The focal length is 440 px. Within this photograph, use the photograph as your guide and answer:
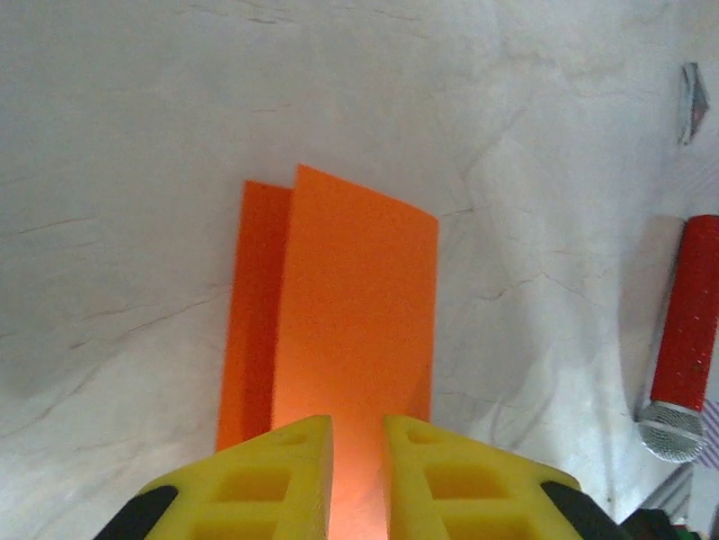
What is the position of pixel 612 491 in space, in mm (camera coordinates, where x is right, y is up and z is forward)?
(236, -199, 397)

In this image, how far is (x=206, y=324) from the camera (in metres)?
0.138

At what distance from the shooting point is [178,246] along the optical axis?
0.130m

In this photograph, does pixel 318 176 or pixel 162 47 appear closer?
pixel 162 47

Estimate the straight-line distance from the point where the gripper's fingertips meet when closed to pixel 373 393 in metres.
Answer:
0.083

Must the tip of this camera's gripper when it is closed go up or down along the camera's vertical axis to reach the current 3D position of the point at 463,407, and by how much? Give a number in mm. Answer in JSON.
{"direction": "down", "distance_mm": 36}

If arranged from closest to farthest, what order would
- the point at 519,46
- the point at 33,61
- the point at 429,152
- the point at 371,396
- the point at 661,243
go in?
the point at 33,61 < the point at 371,396 < the point at 429,152 < the point at 519,46 < the point at 661,243

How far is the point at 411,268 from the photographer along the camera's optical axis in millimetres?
184

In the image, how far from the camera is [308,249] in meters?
0.147

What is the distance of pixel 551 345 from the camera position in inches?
11.30

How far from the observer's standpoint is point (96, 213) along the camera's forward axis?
0.380ft

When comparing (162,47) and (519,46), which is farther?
(519,46)

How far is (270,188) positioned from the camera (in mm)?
147

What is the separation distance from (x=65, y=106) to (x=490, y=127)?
181 mm

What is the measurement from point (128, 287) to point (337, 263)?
6.7cm

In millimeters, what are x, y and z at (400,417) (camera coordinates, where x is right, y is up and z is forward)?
(9, -29, 87)

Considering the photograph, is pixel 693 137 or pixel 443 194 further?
pixel 693 137

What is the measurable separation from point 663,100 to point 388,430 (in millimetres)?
421

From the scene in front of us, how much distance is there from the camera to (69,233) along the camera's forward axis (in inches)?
4.42

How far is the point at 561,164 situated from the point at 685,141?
243mm

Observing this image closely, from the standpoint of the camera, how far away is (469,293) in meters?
0.223

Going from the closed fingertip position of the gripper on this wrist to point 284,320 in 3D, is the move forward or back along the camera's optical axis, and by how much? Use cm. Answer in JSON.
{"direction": "forward", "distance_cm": 5.0}

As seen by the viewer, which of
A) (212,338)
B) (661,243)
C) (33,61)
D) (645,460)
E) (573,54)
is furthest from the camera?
(645,460)

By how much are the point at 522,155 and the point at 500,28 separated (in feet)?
0.213

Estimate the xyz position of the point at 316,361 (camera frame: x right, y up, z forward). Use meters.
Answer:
(-0.013, -0.031, 0.153)

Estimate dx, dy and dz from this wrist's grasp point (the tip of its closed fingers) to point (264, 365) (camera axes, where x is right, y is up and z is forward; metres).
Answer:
(-0.031, 0.003, 0.060)

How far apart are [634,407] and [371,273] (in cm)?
37.4
